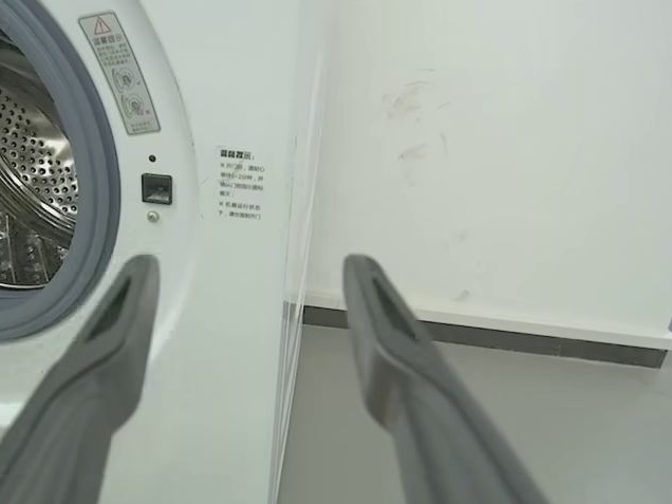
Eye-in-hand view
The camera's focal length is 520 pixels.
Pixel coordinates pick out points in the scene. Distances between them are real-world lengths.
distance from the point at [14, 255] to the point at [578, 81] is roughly 92.4 centimetres
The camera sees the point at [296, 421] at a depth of 84.9 centimetres.
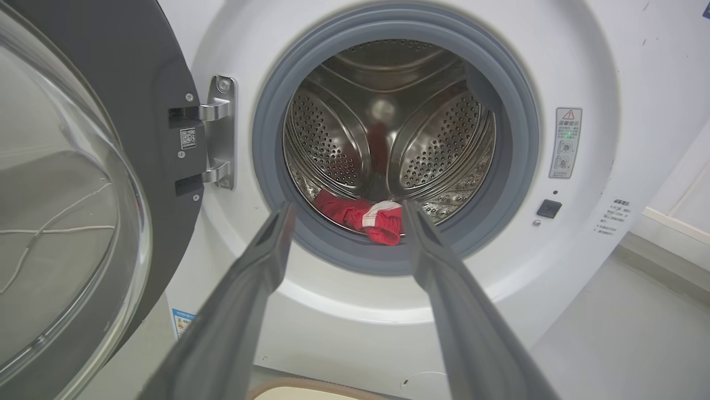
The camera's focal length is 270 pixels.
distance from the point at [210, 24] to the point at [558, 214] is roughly 45.0 centimetres
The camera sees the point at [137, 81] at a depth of 21.5 centimetres.
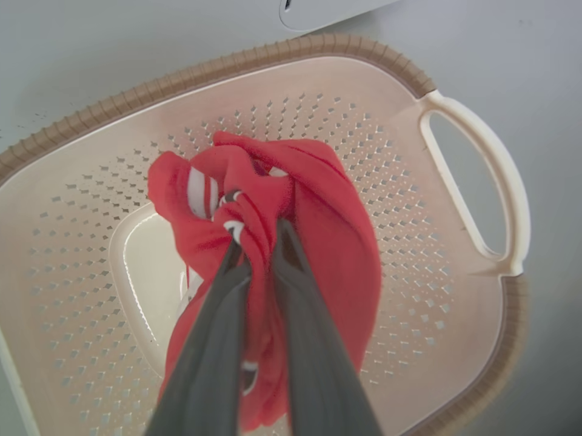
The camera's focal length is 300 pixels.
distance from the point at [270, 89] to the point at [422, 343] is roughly 21.7 centimetres
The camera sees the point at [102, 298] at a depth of 23.4 centimetres.
